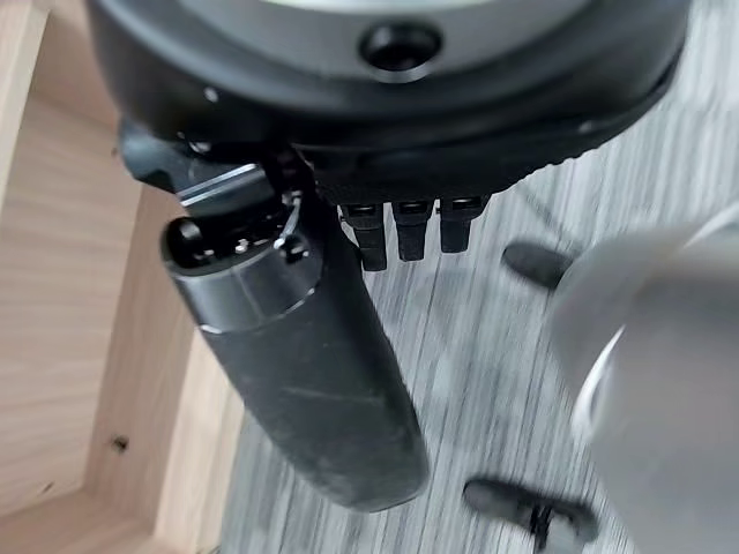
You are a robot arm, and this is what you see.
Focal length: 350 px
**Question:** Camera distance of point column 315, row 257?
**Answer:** 67 millimeters

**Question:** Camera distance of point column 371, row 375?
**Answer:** 80 millimeters

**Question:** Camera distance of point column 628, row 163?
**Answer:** 555 millimeters

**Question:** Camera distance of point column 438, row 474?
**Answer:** 596 millimeters

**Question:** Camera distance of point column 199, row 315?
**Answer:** 66 millimeters

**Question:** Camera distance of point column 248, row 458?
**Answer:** 702 millimeters

